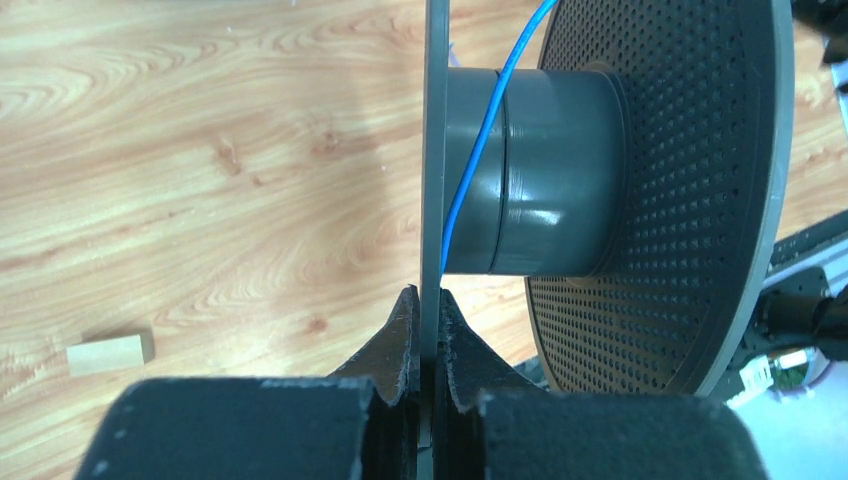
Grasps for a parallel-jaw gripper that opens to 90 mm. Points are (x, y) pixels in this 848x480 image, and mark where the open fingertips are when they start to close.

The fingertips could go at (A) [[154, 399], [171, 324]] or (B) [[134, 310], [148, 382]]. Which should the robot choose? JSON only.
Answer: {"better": "B", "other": "slips"}

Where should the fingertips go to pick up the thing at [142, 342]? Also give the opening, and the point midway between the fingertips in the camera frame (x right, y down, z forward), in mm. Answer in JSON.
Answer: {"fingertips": [[113, 322], [121, 377]], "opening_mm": 46, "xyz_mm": [-258, 87, 352]}

